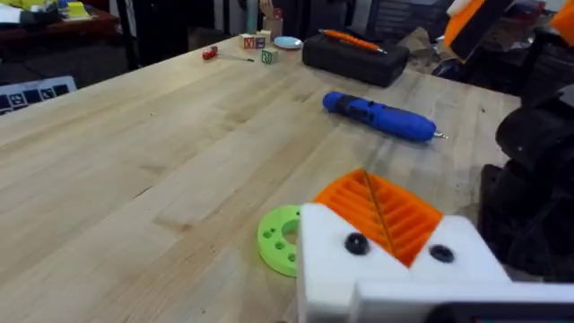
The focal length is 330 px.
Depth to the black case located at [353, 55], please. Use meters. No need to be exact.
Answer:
Approximately 0.75 m.
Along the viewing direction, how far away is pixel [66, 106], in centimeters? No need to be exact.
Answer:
It's 56 cm away.
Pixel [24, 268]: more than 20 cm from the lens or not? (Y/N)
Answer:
Y
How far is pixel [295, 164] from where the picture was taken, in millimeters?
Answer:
489 mm from the camera.
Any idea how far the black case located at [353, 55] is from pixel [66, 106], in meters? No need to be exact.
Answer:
Best guess: 0.59 m.
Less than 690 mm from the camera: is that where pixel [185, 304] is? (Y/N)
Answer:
Y
